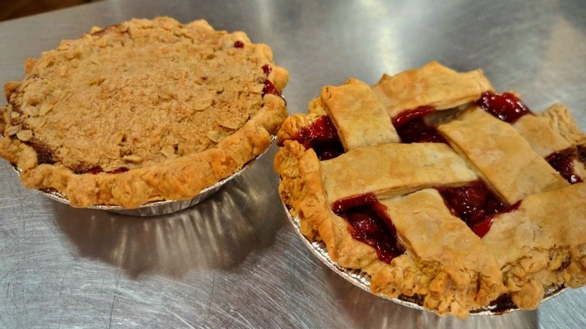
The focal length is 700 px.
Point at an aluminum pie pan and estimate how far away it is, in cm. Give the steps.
Pixel: (403, 300)
Edge pixels: (288, 217), (558, 294)
Span in pixels = sqrt((558 - 288)**2 + (294 - 217)**2) = 281 px
Actual span ~ 19.5 cm
Distance = focal length * actual span / span in pixels = 700 * 19.5 / 281 = 48.6 cm
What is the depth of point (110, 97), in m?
0.583
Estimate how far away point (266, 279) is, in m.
0.581
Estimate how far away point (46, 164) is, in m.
0.553
